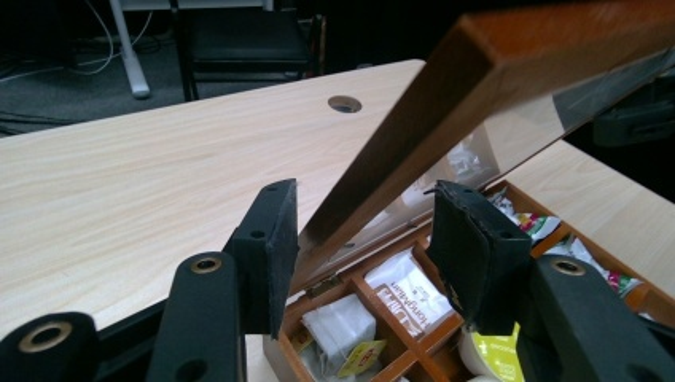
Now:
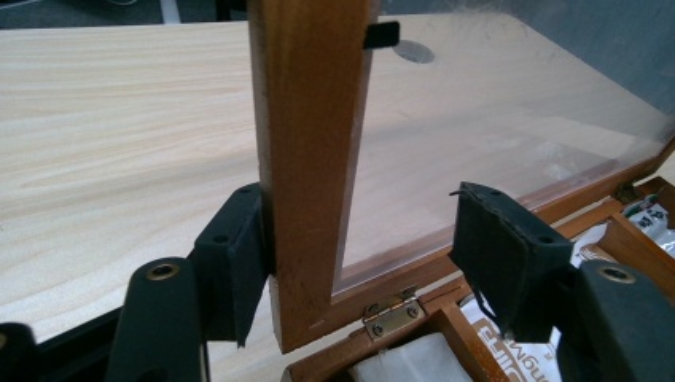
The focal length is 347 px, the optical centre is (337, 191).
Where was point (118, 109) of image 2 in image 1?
[127, 181]
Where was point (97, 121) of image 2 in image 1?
[114, 193]
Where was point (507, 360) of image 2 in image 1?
[397, 305]
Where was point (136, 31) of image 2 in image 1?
[128, 118]
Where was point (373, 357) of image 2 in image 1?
[313, 310]
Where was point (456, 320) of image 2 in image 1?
[362, 285]
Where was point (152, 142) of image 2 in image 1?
[156, 202]
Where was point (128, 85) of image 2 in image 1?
[131, 162]
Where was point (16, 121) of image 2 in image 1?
[57, 201]
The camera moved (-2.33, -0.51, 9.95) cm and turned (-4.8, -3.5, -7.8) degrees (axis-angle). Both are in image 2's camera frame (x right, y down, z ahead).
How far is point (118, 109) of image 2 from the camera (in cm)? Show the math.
Match in image 1: (127, 181)
Lens distortion: small
Corrected for the turn = (127, 181) rotated by (4.8, 3.5, 7.8) degrees = (158, 126)
Parallax in x = 158 − 118 = 40 px
Pixels from centre = 158 − 337 = -179 px
Depth = (focal length × move right − pixels from centre × move ahead) ÷ parallax = (347 × (-2.33) − (-179) × 9.95) ÷ 40 = (-808.51 − (-1781.05)) ÷ 40 = 972.54 ÷ 40 = 24.3 cm
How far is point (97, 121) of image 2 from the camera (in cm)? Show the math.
Match in image 1: (114, 193)
Lens distortion: small
Corrected for the turn = (114, 193) rotated by (4.8, 3.5, 7.8) degrees = (145, 136)
Parallax in x = 145 − 97 = 48 px
Pixels from centre = 145 − 337 = -192 px
Depth = (focal length × move right − pixels from centre × move ahead) ÷ parallax = (347 × (-2.33) − (-192) × 9.95) ÷ 48 = (-808.51 − (-1910.4)) ÷ 48 = 1101.89 ÷ 48 = 23.0 cm
